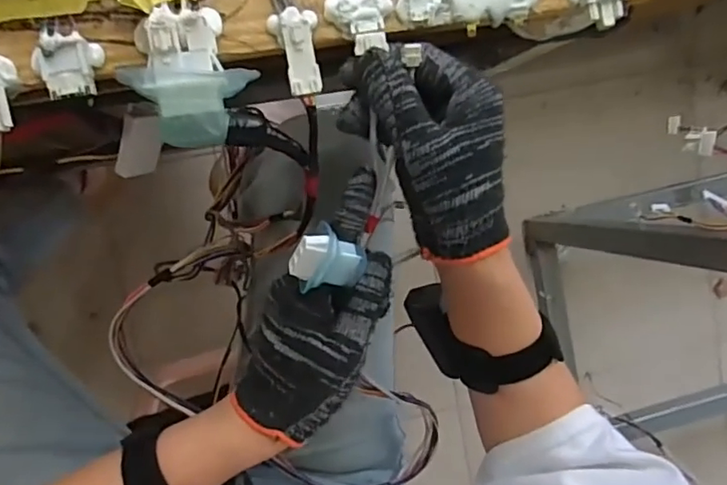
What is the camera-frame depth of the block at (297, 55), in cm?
29.7
